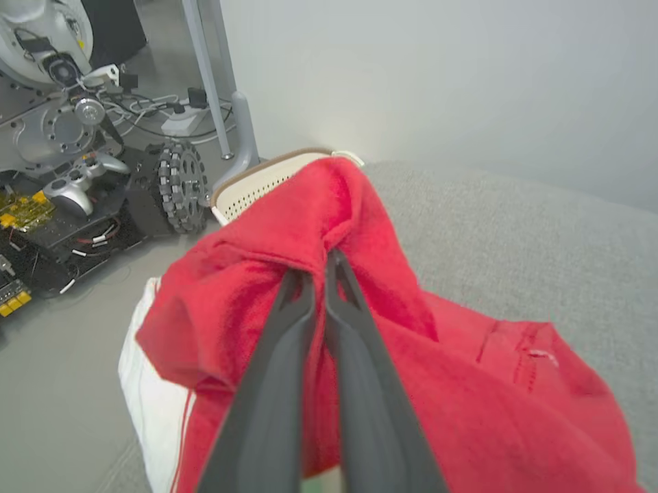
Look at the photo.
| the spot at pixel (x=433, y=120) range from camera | 604mm. |
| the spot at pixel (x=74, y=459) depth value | 481mm. |
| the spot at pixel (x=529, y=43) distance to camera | 462mm. |
